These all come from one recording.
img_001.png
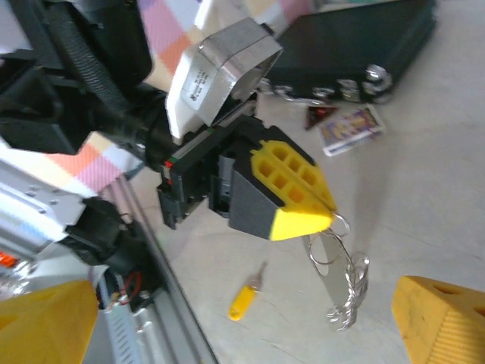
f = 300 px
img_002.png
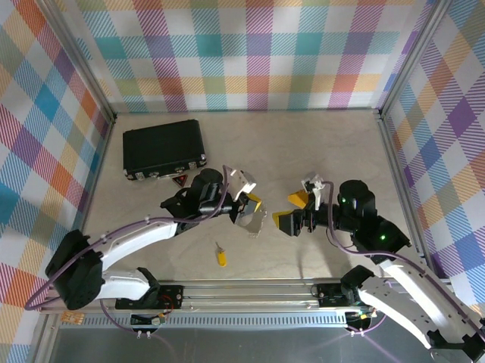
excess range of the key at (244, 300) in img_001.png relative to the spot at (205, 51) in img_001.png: 25.5cm.
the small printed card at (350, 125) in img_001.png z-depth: 45.6cm.
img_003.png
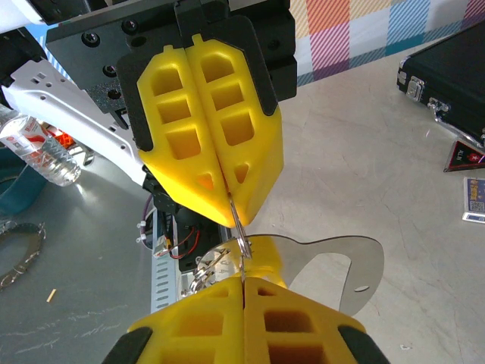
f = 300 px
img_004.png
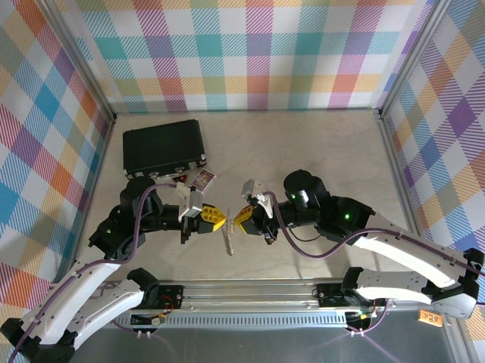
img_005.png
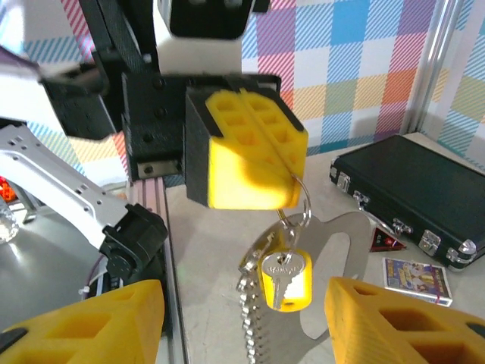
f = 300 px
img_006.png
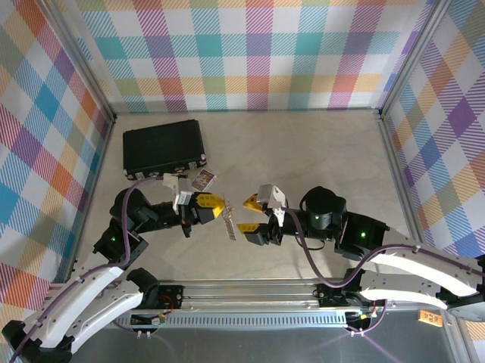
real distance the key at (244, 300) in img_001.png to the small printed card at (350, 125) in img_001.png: 29.9cm.
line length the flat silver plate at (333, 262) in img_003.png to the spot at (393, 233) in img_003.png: 8.9cm.
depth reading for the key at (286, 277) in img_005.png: 11.0cm.
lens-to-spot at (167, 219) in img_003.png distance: 52.1cm.
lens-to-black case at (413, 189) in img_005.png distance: 53.6cm.
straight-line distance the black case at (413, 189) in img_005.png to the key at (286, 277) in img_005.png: 52.1cm.
